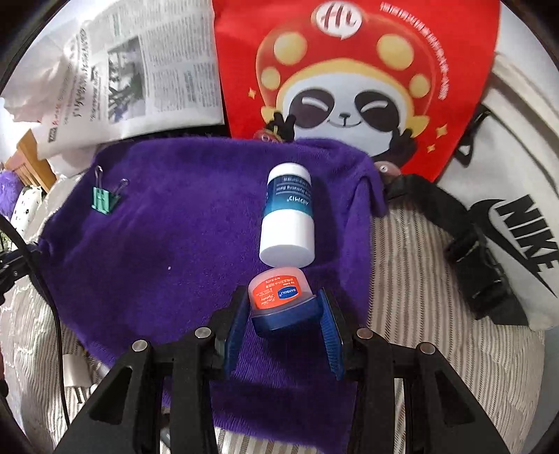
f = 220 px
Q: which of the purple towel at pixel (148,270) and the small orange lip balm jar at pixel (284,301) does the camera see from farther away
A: The purple towel.
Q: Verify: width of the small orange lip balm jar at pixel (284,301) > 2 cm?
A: Yes.
